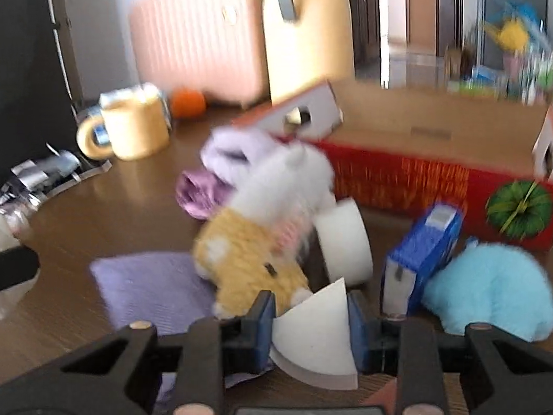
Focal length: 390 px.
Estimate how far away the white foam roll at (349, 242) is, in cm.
26.3
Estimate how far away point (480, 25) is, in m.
2.567
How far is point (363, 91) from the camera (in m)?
0.546
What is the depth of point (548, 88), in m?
1.688
